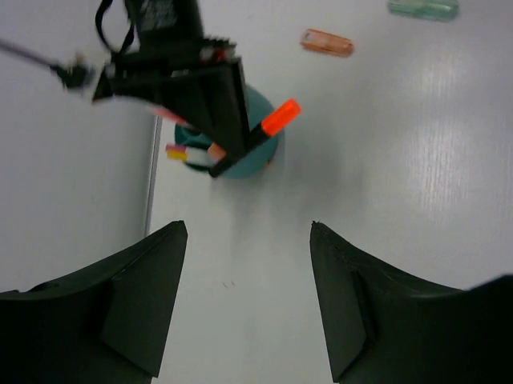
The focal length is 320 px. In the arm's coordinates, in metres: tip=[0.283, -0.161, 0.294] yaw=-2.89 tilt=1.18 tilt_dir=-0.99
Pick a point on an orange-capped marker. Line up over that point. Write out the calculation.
Orange-capped marker: pixel (285, 114)
Where the gripper would land: (404, 243)
Gap right in the picture ≈ -0.043 m
Gap up in the picture ≈ 0.111 m
Picture right, in the arm's axes = (cos(yaw), sin(yaw)) = (cos(-2.89), sin(-2.89)) = (-0.969, -0.249)
Picture up, in the arm's axes = (-sin(yaw), cos(yaw)) = (0.249, -0.969)
Move = gap right × picture right + gap up × picture up = -0.043 × (-0.969, -0.249) + 0.111 × (0.249, -0.969) = (0.069, -0.097) m
New position = tip + move = (0.283, -0.161) + (0.069, -0.097) = (0.352, -0.258) m
Distance to move = √(0.069² + (-0.097)²) = 0.119 m
Lined up already (within 0.02 m)? 0.119 ≥ 0.02, so no
